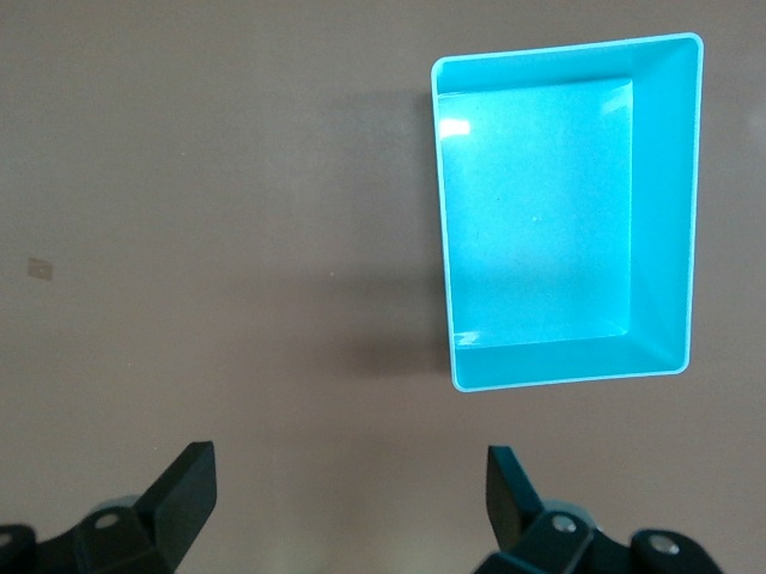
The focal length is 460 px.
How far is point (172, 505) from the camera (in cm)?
12.0
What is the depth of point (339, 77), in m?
0.505
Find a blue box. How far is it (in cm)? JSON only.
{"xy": [567, 146], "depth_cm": 51.6}
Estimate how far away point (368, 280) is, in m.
0.549
